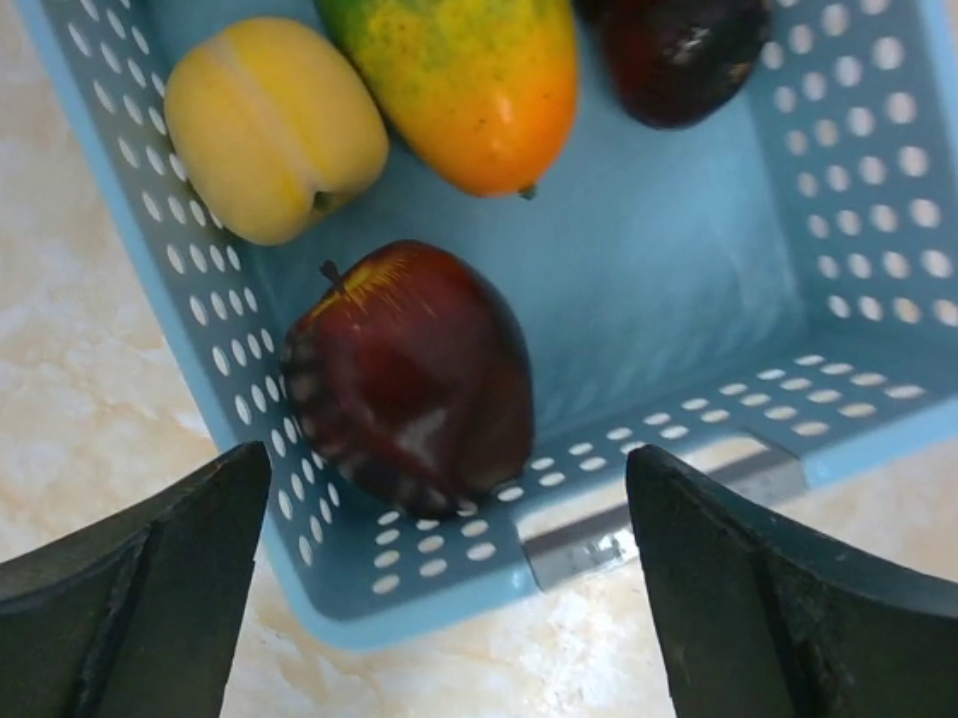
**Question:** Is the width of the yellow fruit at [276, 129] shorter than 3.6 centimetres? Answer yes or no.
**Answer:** No

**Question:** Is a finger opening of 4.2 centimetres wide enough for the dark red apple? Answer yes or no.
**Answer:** No

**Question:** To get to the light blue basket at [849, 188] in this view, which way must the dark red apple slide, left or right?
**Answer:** right

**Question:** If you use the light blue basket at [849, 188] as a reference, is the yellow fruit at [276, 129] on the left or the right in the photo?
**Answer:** left

